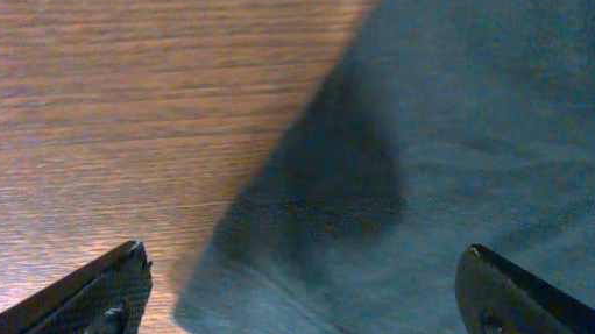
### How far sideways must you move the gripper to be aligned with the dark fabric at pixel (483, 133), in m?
0.061 to the right

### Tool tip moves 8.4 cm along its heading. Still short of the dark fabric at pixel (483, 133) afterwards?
Nope.

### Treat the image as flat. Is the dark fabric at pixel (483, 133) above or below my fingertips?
Above.

